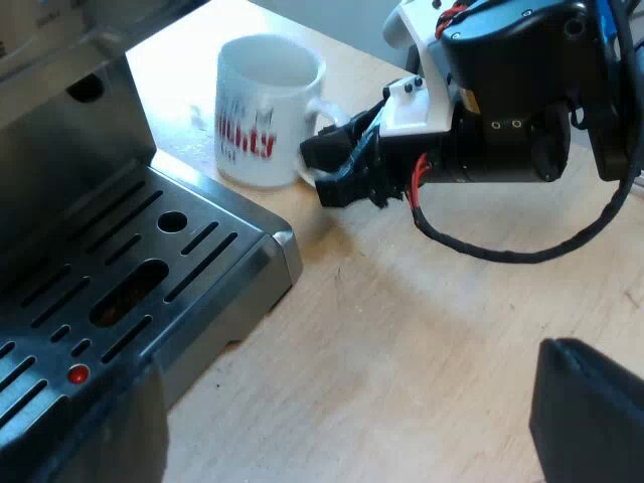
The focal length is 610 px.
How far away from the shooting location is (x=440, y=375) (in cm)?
40.9

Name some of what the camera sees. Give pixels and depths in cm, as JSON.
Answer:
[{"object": "mug", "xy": [267, 111], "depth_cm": 42.8}, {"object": "wooden table", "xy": [433, 332], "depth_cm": 43.0}]

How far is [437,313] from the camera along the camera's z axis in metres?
0.441

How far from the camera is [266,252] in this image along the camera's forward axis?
0.389 meters

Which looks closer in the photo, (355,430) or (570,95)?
(570,95)

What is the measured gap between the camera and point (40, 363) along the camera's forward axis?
326mm

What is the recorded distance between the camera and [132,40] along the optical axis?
8.58 inches

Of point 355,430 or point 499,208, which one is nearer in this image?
point 355,430

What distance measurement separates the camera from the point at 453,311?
44.3cm

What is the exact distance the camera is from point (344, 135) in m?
0.418

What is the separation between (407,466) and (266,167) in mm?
241

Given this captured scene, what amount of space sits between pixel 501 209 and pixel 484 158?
6.78 inches

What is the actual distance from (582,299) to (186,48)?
1.438 ft

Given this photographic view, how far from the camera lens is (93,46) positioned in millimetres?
205

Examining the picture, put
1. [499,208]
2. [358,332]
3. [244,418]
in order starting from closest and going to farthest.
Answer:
[244,418], [358,332], [499,208]

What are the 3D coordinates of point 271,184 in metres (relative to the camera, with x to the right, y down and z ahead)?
(-0.048, -0.058, 0.491)

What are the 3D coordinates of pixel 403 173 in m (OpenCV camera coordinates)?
(0.048, -0.055, 0.399)

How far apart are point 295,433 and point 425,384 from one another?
9.2 centimetres
